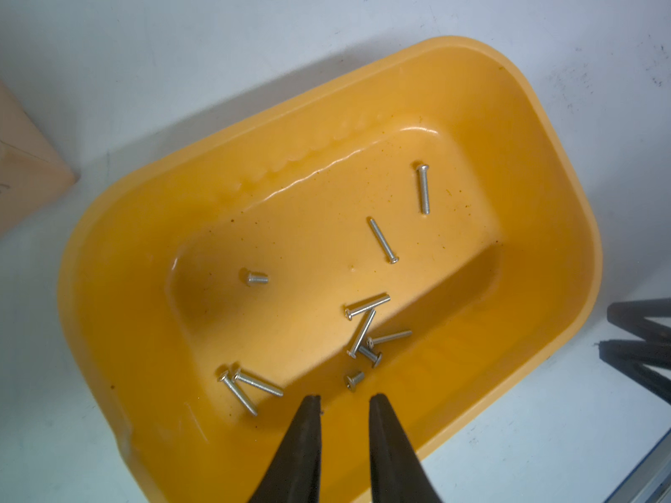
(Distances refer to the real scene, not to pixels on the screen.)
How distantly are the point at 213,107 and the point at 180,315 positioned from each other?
128 millimetres

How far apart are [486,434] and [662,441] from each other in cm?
16.6

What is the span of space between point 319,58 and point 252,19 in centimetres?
5.1

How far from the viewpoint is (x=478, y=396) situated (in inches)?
5.34

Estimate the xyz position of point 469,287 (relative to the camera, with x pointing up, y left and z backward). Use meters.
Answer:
(-0.025, -0.099, -0.205)

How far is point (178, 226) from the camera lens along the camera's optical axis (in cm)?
16.7

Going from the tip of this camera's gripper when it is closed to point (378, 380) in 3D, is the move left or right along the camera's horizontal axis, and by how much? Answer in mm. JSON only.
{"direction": "right", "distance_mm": 25}

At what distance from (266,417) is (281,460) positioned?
127 mm

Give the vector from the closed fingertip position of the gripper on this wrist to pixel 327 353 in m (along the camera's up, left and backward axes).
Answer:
(-0.014, 0.009, -0.093)

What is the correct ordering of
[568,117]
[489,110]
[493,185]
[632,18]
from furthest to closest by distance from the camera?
[632,18] → [568,117] → [493,185] → [489,110]

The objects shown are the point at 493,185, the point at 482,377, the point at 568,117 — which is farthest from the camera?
the point at 568,117

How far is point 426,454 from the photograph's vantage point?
0.420 ft

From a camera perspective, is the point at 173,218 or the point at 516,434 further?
the point at 516,434

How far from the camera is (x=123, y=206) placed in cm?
12.3

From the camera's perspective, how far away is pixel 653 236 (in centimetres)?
23.6

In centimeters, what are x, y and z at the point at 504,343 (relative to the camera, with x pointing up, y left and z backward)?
(-4.9, -9.7, -15.8)

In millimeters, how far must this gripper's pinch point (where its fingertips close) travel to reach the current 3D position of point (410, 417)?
70

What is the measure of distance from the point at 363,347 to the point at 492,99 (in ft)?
0.543

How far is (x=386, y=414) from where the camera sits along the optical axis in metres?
0.082

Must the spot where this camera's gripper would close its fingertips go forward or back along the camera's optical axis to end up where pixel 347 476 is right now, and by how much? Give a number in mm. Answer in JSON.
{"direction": "forward", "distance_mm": 39}

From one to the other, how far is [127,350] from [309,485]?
0.347 ft

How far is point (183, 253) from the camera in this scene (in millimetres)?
179

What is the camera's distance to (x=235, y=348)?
0.593 ft

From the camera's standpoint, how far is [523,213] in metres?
0.185

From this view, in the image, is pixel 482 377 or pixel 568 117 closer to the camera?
pixel 482 377

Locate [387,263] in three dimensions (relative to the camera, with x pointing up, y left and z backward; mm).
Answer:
(-8, -37, -198)

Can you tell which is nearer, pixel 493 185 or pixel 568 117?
pixel 493 185
